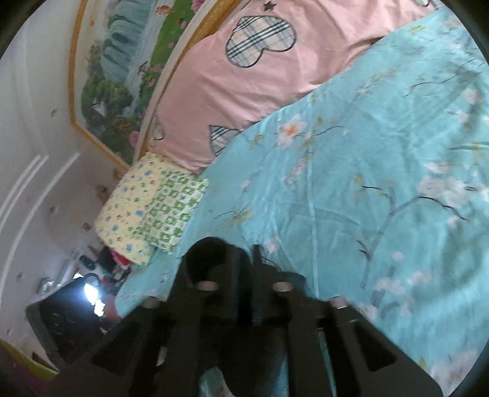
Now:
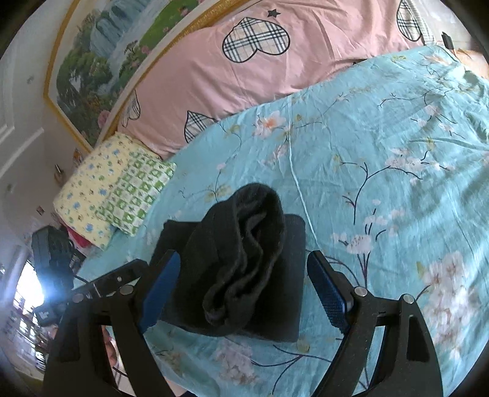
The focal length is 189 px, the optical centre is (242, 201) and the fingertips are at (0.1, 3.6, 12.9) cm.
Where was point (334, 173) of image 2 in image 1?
[353, 202]
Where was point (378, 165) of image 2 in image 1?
[408, 191]
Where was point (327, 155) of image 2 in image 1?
[347, 174]
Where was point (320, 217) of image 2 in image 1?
[328, 268]
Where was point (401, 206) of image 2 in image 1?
[428, 268]
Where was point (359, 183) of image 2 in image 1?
[381, 222]
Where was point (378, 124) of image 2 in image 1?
[408, 123]
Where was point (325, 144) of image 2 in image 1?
[346, 158]
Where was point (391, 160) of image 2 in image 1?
[425, 184]
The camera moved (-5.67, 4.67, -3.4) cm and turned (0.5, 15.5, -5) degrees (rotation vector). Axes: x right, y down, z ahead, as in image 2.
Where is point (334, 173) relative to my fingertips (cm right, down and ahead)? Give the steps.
Match in image 1: (353, 202)
Lens distortion: noticeable, but triangulation still works here
Without the rotation = (353, 202) rotated by (-0.5, -15.5, 5) degrees = (292, 210)
Shift in x = 292 - 334 = -42 px
Pixels from centre = 292 - 242 = 50 px
Depth = (focal length * move right - pixels from centre * move ahead) / shift = (189 * (-5.67) - 50 * (-3.4)) / (-42) = (-1071.63 - (-170)) / (-42) = -901.63 / (-42) = 21.5 cm
Right of the camera ≈ 11.5 cm
Down from the camera ≈ -3.6 cm
From the fingertips = (right, down, depth) - fingertips = (11.5, -3.6, 21.5) - (0.1, 3.6, 12.9) = (11.4, -7.2, 8.6) cm
Would the fingertips close on that exact spot? no
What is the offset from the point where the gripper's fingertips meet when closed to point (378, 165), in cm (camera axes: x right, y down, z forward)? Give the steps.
Match in image 1: (408, 191)
Lens distortion: noticeable, but triangulation still works here
Without the rotation = (408, 191) rotated by (-0.5, -15.5, 5) degrees = (333, 204)
Shift in x = 333 - 378 = -45 px
Pixels from centre = 333 - 242 = 91 px
Depth = (focal length * move right - pixels from centre * move ahead) / shift = (189 * (-5.67) - 91 * (-3.4)) / (-45) = (-1071.63 - (-309.4)) / (-45) = -762.23 / (-45) = 16.9 cm
Right of the camera ≈ 15.3 cm
Down from the camera ≈ -4.1 cm
From the fingertips = (right, down, depth) - fingertips = (15.3, -4.1, 16.9) - (0.1, 3.6, 12.9) = (15.2, -7.7, 4.0) cm
Would the fingertips close on that exact spot? no
